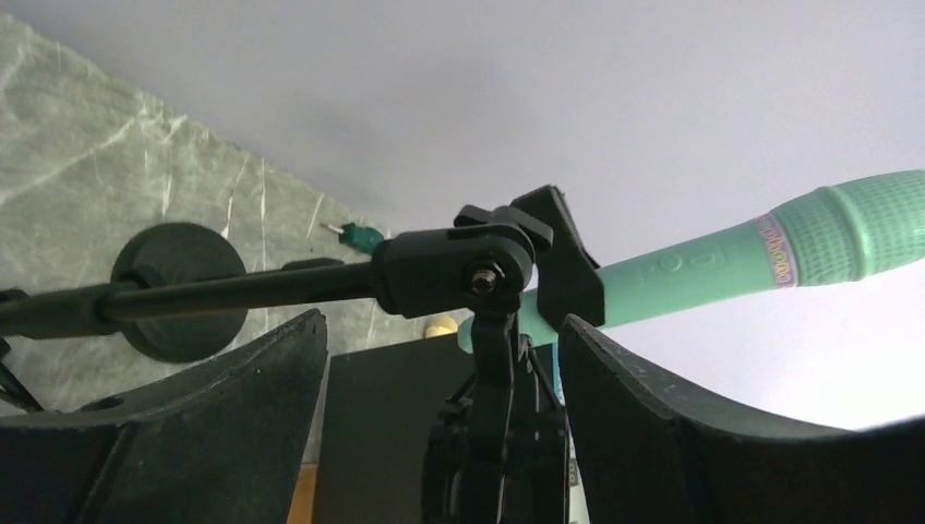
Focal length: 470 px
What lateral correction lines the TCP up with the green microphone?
Right 16.8 cm
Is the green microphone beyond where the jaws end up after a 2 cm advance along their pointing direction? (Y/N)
Y
